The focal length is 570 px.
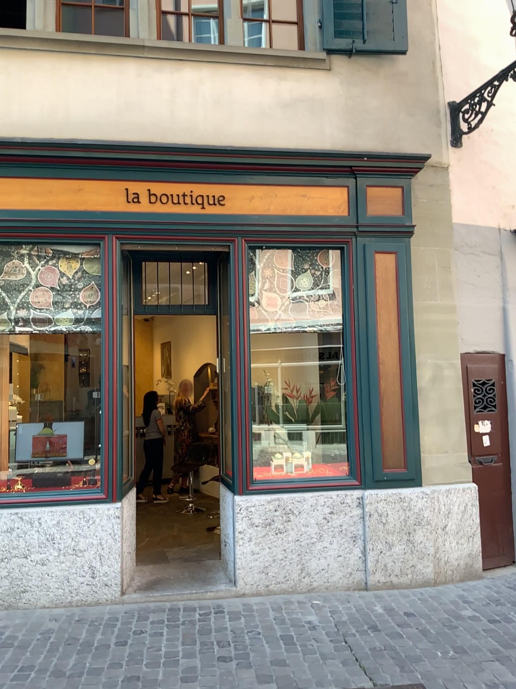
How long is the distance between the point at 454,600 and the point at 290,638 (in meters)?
1.43

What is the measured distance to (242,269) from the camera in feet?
15.7

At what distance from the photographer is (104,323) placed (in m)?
4.52

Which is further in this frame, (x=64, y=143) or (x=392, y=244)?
(x=392, y=244)

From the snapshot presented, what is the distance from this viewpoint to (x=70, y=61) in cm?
468

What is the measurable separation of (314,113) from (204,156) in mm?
1099

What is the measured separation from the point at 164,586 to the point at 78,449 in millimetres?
1307

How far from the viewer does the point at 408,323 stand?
16.0 feet

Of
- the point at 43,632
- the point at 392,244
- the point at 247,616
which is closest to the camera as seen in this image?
the point at 43,632

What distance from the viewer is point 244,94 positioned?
492cm

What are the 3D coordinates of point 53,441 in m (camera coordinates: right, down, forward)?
(-1.69, 0.81, 4.73)

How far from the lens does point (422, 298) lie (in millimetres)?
4984

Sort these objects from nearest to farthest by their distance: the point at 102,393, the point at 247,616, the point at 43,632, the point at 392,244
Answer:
the point at 43,632 → the point at 247,616 → the point at 102,393 → the point at 392,244

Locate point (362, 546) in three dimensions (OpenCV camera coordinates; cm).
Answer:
(84, 165, 464)

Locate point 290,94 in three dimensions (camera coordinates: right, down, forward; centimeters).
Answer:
(27, -216, 499)

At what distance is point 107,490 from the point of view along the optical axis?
4441 millimetres

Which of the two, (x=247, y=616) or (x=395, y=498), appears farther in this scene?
(x=395, y=498)

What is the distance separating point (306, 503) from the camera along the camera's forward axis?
182 inches

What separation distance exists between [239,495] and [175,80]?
3.49 meters

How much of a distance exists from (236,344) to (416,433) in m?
1.70

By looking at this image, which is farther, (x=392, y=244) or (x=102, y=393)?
(x=392, y=244)

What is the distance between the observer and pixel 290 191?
4828 millimetres

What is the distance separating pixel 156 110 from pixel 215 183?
2.52 feet
